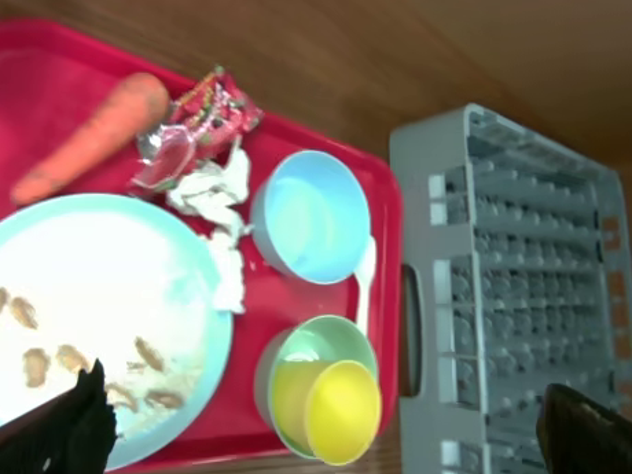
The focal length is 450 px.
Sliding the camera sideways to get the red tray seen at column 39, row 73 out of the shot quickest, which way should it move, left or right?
Right.

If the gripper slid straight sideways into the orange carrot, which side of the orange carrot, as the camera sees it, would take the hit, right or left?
Right.

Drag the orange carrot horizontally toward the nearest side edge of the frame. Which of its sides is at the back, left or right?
Right.

